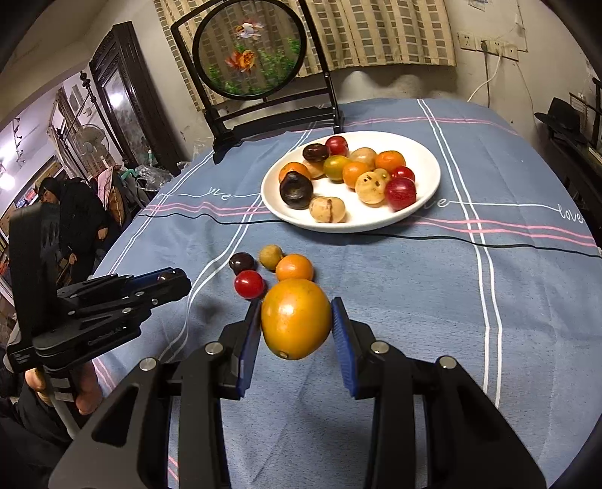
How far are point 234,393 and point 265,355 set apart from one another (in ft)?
0.45

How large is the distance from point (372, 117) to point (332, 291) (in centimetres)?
46.1

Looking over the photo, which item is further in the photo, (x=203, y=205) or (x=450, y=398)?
(x=203, y=205)

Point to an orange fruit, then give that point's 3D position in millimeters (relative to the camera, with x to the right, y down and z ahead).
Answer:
(295, 320), at (-1, 33, 98)

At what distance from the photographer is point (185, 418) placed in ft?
0.14

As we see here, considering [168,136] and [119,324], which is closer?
[119,324]

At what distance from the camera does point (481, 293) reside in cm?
15.8

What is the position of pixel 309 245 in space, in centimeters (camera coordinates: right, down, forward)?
(1.3, 0.0, 26.9)

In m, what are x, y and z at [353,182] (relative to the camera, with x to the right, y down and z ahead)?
(0.073, -0.083, 0.290)

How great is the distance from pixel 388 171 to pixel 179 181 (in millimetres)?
521

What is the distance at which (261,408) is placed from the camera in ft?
0.51

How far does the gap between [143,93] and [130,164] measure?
713 mm

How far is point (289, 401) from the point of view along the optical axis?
0.505 ft

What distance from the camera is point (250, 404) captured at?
15.8 cm

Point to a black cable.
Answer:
[488, 245]

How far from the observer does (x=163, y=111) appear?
4.228ft

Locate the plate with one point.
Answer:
(376, 216)

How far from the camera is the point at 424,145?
333 mm

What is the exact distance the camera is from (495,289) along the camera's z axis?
0.503 ft

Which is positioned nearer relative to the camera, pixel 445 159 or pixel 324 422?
pixel 324 422
